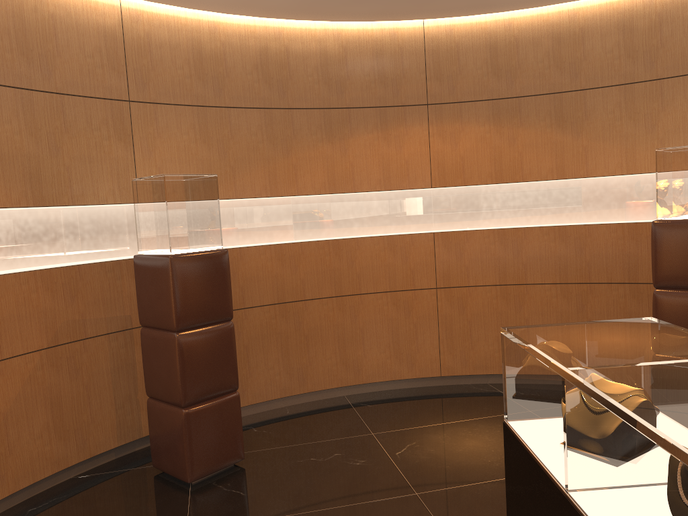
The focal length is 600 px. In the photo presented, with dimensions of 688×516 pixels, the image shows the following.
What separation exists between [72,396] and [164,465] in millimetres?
786

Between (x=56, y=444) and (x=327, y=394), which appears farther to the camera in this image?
(x=327, y=394)

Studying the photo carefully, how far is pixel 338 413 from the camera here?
198 inches

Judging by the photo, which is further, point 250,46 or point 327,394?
point 327,394

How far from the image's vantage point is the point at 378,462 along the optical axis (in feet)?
13.2

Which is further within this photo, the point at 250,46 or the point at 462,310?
the point at 462,310

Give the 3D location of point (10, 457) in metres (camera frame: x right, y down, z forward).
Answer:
(-2.04, 1.22, 3.65)

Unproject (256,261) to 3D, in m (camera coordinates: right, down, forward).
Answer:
(-0.74, 0.03, 5.04)

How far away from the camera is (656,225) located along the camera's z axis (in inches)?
165

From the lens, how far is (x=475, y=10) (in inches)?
198

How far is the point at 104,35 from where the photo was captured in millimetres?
4217

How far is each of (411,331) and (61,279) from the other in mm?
2988

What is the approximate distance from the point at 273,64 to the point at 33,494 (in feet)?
12.0

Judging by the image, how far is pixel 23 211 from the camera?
3757 mm

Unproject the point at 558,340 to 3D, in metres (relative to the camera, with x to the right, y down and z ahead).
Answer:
(0.74, 0.29, 2.06)

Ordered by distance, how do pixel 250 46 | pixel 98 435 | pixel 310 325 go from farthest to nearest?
pixel 310 325 > pixel 250 46 > pixel 98 435

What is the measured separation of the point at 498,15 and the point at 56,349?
4.44 metres

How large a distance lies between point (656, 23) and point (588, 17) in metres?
0.52

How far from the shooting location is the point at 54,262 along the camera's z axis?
393 cm

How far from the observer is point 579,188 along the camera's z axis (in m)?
5.17

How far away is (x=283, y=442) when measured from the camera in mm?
4475

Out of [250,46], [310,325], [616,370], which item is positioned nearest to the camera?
[616,370]

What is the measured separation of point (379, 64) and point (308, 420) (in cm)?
314
